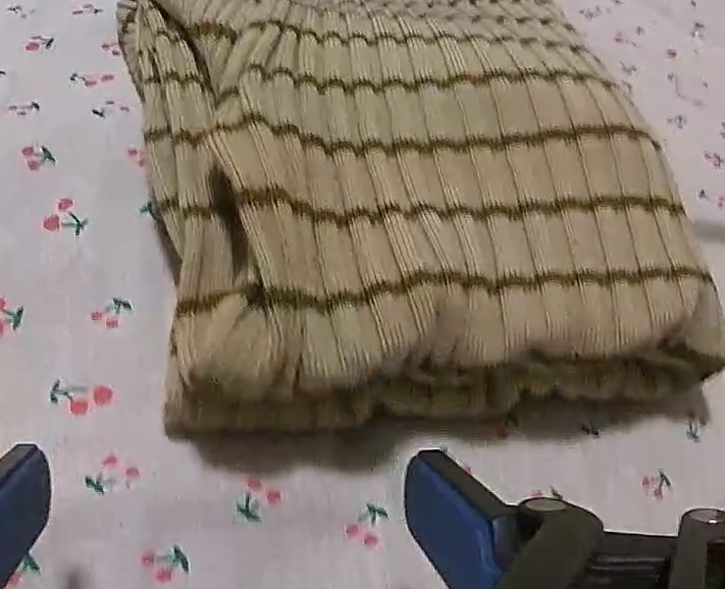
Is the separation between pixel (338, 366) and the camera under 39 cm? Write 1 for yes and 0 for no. 1
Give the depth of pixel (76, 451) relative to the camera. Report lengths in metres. I'd say 0.195 m.
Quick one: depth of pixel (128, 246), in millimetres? That's 245 mm.
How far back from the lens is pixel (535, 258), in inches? It's about 8.7 in away.
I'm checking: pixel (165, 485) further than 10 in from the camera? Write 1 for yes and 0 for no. 0
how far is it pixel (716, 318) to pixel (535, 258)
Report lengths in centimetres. Looks like 6.7 cm.
